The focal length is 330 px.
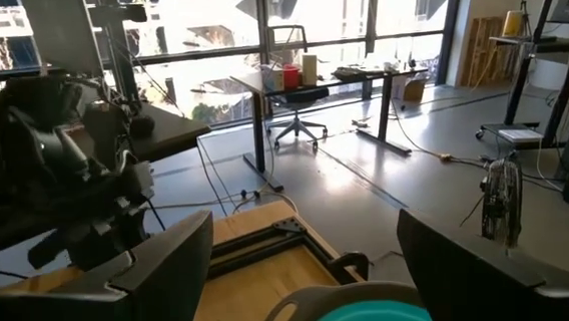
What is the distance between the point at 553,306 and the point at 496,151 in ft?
11.75

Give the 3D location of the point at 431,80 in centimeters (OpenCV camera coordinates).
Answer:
(235.3, -127.7, 521.2)

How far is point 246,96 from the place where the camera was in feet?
12.37

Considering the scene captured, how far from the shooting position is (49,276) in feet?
2.11

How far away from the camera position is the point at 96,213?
0.37 meters

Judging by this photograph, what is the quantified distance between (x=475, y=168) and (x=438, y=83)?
2.96 metres

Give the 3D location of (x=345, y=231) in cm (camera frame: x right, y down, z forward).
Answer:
(39.6, 46.1, 211.4)

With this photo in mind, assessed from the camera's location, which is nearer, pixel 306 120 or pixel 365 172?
pixel 365 172

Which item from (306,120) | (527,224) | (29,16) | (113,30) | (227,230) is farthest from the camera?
(306,120)

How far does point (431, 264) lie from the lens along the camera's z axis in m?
0.09

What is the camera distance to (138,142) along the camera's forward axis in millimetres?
906

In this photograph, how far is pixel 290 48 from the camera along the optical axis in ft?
11.83

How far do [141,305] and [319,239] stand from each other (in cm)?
68.0

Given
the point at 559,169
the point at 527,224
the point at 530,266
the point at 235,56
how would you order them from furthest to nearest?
the point at 235,56 → the point at 559,169 → the point at 527,224 → the point at 530,266

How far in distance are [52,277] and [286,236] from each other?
485 millimetres

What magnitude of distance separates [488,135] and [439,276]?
3.93 metres

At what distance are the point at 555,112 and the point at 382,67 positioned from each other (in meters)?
1.53

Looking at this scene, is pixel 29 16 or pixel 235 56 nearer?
pixel 29 16

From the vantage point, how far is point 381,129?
3372 millimetres

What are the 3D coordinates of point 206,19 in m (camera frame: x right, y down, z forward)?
(-0.802, -1.455, 3.342)

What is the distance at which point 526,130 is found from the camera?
10.114ft

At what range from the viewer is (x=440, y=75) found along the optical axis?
17.146ft

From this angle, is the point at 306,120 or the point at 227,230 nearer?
the point at 227,230
